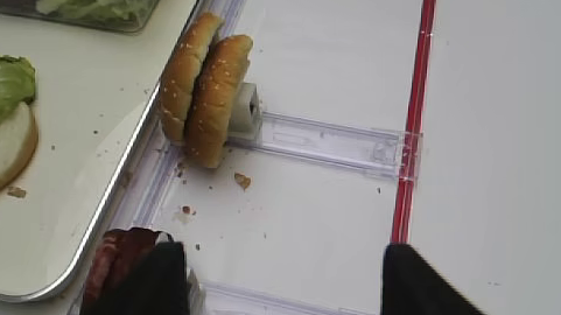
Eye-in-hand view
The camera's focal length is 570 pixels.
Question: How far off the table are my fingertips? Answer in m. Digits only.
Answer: 0.219

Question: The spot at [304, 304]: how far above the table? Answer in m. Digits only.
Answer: 0.000

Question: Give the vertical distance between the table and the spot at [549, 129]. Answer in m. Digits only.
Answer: 0.000

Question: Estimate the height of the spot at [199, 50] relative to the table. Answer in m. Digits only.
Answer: 0.091

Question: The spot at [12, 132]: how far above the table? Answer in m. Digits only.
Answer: 0.017

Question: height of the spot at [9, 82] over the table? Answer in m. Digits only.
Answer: 0.031

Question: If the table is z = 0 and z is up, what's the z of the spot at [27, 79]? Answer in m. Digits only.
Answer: 0.019

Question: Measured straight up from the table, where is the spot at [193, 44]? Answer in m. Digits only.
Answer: 0.092

